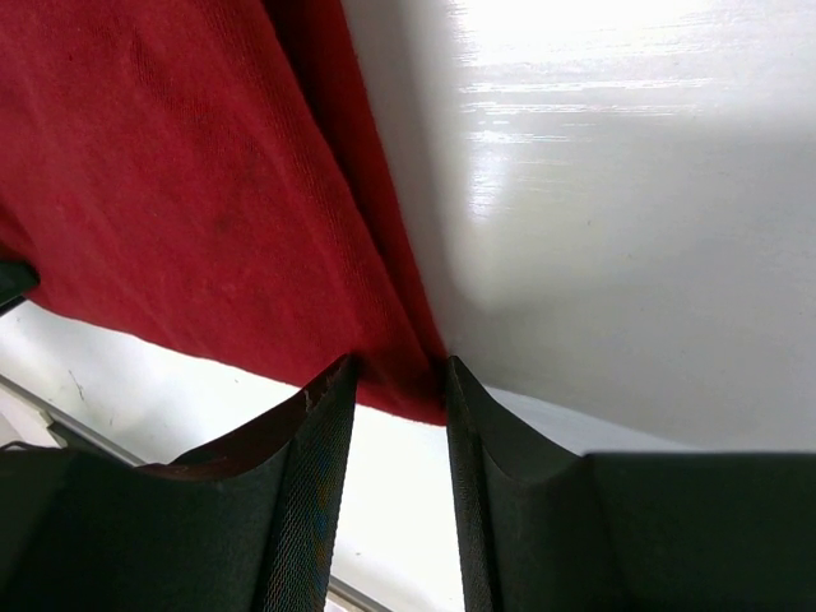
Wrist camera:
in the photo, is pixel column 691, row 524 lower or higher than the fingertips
lower
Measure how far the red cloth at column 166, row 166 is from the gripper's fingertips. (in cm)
9.8 cm
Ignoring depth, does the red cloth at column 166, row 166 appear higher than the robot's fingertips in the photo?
yes
